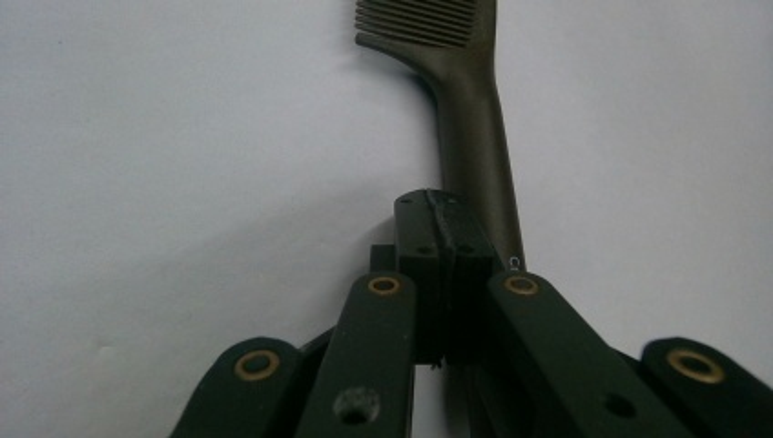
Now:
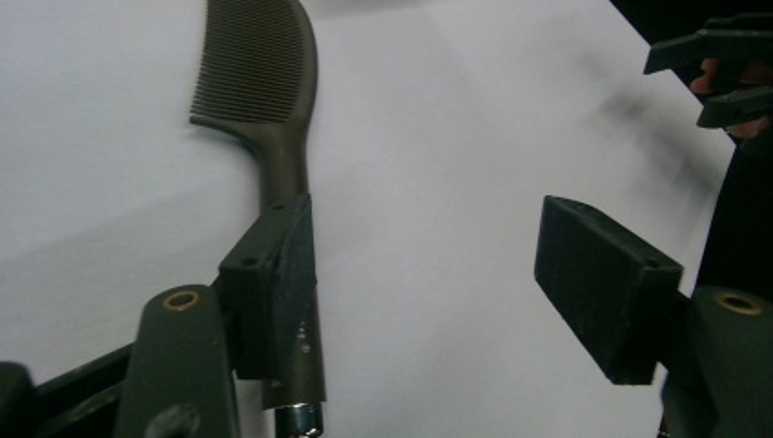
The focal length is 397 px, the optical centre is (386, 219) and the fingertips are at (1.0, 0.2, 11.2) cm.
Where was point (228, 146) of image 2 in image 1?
[401, 80]
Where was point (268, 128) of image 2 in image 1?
[447, 55]
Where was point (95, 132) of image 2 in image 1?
[244, 58]
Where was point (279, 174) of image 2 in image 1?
[471, 124]
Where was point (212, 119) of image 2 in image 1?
[380, 38]
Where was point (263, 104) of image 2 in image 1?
[437, 19]
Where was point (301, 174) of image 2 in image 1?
[492, 123]
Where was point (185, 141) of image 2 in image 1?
[348, 71]
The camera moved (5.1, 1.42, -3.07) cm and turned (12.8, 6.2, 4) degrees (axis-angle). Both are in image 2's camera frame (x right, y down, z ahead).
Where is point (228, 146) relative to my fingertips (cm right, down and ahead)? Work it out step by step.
Same point in image 1: (401, 80)
Lens distortion: small
Without the rotation = (401, 80) rotated by (-12.8, -6.2, -4) degrees = (352, 174)
Parallax in x = 352 − 228 = 124 px
Pixels from centre = 352 − 386 = -34 px
Depth = (focal length × move right − pixels from centre × move ahead) / parallax = (397 × 5.1 − (-34) × (-3.07)) / 124 = (2024.7 − 104.38) / 124 = 1920.32 / 124 = 15.5 cm
Right of the camera = (x − centre x) × depth / focal length = (228 − 386) × 15.5 / 397 = -6.2 cm
Down from the camera = (y − centre y) × depth / focal length = (146 − 219) × 15.5 / 397 = -2.9 cm
From the fingertips = (right, down, depth) − fingertips = (-6.2, -2.9, 15.5) − (1.0, 0.2, 11.2) = (-7.2, -3.1, 4.3) cm
Would closing now pinch that exact spot? no
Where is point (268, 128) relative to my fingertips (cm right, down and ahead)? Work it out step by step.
Same point in image 1: (447, 55)
Lens distortion: small
Without the rotation = (447, 55) rotated by (-12.8, -6.2, -4) degrees = (393, 150)
Parallax in x = 393 − 268 = 125 px
Pixels from centre = 393 − 386 = 7 px
Depth = (focal length × move right − pixels from centre × move ahead) / parallax = (397 × 5.1 − 7 × (-3.07)) / 125 = (2024.7 − (-21.49)) / 125 = 2046.19 / 125 = 16.4 cm
Right of the camera = (x − centre x) × depth / focal length = (268 − 386) × 16.4 / 397 = -4.9 cm
Down from the camera = (y − centre y) × depth / focal length = (128 − 219) × 16.4 / 397 = -3.8 cm
From the fingertips = (right, down, depth) − fingertips = (-4.9, -3.8, 16.4) − (1.0, 0.2, 11.2) = (-5.9, -4.0, 5.2) cm
Would closing now pinch that exact spot? no
